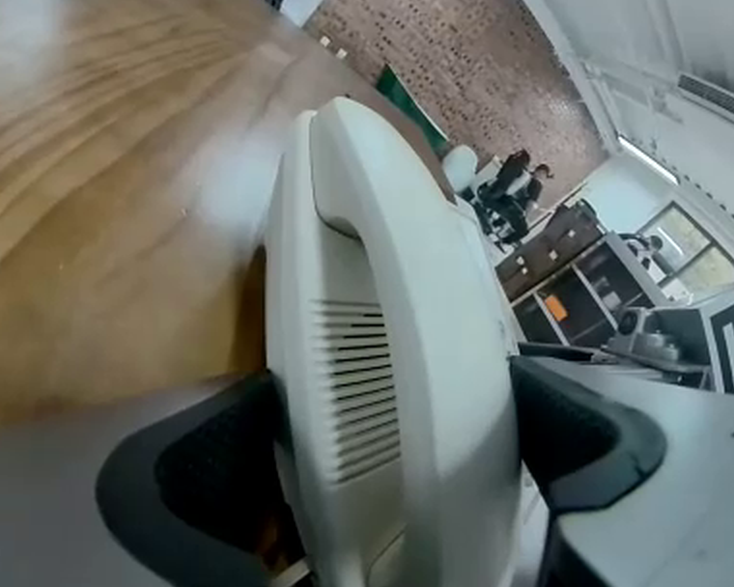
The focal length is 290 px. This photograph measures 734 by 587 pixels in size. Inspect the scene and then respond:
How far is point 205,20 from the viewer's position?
0.795 feet

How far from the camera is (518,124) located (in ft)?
10.880

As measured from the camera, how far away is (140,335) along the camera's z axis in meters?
0.105

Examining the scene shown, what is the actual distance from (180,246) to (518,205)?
150.06 inches

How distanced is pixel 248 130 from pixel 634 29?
3702 millimetres

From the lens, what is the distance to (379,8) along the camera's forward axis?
2178 mm

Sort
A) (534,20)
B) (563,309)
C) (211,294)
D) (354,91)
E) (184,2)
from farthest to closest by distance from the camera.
1. (534,20)
2. (563,309)
3. (354,91)
4. (184,2)
5. (211,294)

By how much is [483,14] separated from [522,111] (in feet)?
4.846

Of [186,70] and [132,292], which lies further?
[186,70]

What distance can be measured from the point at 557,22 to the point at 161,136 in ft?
14.737

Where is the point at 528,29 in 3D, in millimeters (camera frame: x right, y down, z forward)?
(1965, -3129, 2256)

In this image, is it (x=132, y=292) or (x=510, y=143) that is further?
(x=510, y=143)

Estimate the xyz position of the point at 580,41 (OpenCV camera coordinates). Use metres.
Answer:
(2.728, -3.059, 2.181)

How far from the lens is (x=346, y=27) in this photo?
2352 millimetres

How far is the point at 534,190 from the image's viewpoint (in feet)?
10.281

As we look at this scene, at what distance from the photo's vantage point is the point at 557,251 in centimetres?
155.7

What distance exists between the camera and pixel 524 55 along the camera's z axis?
2.521 metres
